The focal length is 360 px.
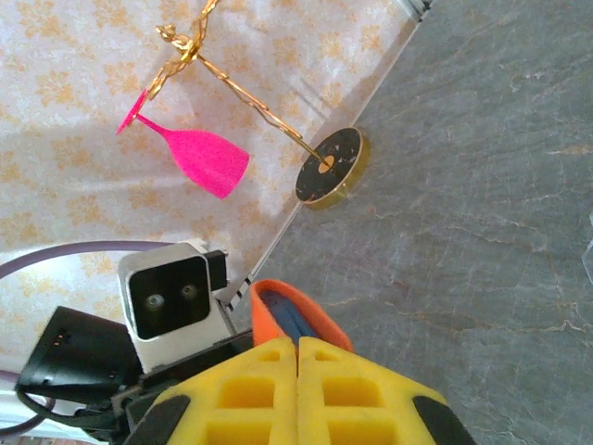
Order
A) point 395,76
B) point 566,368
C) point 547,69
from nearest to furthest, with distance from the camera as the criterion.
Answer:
1. point 566,368
2. point 547,69
3. point 395,76

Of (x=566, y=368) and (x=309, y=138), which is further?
(x=309, y=138)

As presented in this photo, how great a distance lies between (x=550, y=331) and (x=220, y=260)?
252 mm

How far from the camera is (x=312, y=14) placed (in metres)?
0.663

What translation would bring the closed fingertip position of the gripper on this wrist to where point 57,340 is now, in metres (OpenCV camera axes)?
(-0.152, 0.041, 0.131)

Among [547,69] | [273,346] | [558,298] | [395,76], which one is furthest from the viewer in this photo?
[395,76]

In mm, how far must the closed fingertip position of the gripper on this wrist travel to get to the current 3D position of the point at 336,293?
382

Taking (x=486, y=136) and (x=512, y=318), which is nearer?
(x=512, y=318)

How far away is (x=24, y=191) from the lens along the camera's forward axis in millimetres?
551

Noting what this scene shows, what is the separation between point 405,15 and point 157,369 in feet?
2.632

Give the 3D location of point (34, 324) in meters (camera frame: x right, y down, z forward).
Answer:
(-0.430, 0.169, 0.581)

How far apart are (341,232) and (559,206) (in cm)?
27.2

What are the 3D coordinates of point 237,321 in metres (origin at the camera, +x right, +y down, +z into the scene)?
(-0.110, 0.179, 0.637)

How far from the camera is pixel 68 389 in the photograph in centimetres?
22.7

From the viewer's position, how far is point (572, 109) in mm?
351

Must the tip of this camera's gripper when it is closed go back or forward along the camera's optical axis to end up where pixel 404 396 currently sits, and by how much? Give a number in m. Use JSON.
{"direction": "back", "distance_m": 0.029}

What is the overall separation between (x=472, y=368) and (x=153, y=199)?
1.784ft

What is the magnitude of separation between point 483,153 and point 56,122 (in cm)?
59.6

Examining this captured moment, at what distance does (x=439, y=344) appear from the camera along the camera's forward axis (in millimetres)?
332

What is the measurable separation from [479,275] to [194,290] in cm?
26.5

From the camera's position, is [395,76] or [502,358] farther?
[395,76]

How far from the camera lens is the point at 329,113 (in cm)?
73.3

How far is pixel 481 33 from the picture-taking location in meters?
0.516

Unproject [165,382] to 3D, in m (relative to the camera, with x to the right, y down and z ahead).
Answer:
(-0.070, 0.084, 0.186)

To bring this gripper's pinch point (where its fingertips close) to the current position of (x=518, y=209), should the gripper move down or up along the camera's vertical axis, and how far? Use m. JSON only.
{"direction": "up", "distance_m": 0.045}

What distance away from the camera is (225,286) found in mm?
213

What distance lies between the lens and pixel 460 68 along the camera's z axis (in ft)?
1.676
